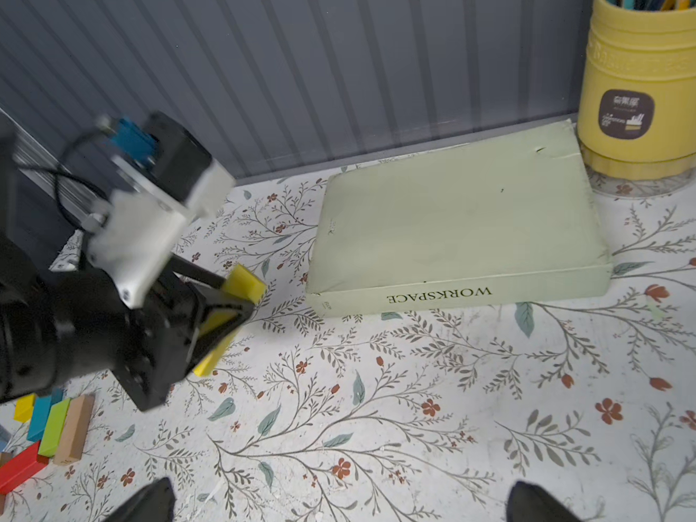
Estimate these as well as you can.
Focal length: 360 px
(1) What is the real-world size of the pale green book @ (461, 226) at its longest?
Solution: 27.1 cm.
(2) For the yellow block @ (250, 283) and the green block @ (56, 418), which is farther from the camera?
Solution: The green block.
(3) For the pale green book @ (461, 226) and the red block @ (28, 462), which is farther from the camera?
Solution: The red block.
